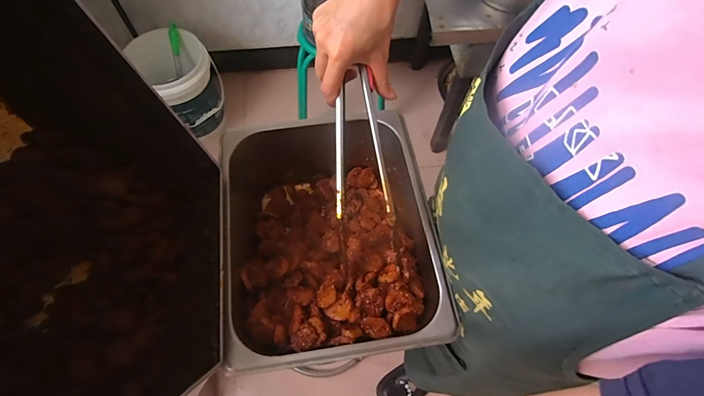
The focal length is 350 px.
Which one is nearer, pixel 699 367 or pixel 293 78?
pixel 699 367

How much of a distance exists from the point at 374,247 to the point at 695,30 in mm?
341

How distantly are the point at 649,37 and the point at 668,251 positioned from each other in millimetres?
95

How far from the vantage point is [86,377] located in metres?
0.440

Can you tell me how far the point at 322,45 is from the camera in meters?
0.369

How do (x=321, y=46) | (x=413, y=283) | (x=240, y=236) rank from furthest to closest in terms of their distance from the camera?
(x=240, y=236), (x=413, y=283), (x=321, y=46)

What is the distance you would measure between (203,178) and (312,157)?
0.171 metres

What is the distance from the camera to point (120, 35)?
130.3cm

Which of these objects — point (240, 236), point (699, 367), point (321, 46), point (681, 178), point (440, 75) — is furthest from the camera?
point (440, 75)

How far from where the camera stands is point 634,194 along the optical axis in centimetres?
17.2

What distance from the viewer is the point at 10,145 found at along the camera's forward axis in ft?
1.638

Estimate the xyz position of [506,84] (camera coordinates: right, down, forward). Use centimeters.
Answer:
(10.3, -7.6, 24.3)

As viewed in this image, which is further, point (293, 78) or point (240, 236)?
point (293, 78)

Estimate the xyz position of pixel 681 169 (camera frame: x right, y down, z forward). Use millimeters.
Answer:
(140, -12, 157)

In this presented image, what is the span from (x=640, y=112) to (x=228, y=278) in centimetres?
38.3

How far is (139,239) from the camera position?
539 millimetres

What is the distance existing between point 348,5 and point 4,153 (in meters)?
0.534

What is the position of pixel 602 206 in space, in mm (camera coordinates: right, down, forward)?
(126, 4, 182)

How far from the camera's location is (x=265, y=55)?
1543 mm

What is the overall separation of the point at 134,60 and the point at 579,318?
150.3 cm

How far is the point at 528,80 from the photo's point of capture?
230 millimetres

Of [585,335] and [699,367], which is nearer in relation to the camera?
[699,367]

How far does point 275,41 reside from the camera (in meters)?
1.493
